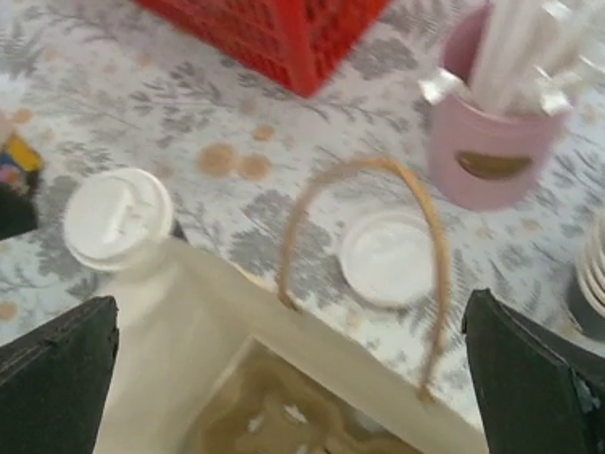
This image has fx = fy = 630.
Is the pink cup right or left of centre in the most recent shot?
right
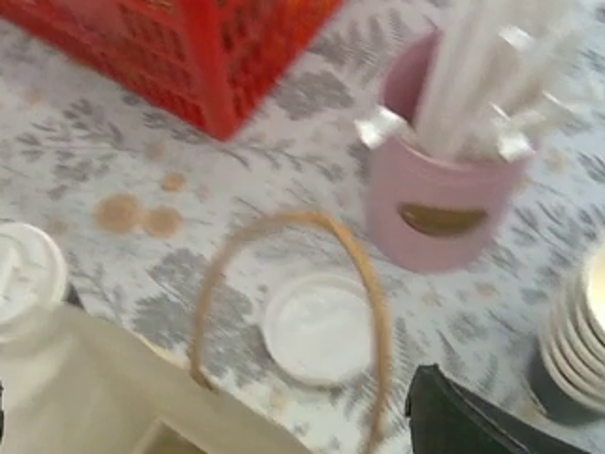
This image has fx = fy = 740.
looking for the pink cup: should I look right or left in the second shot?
right
